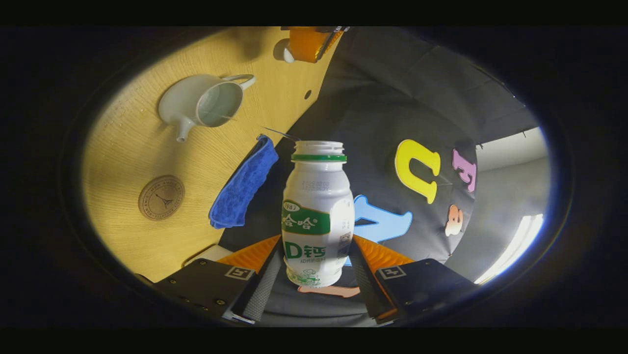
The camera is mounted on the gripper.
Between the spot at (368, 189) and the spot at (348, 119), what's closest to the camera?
The spot at (368, 189).
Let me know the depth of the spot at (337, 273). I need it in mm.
131 millimetres.
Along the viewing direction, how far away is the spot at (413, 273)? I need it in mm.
67 millimetres.
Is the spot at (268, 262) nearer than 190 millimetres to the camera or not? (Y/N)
Y.
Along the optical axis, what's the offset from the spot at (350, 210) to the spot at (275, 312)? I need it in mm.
261 millimetres.
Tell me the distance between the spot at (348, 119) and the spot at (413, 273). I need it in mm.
678 millimetres.
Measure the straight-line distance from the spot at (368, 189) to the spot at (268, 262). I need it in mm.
482 millimetres.
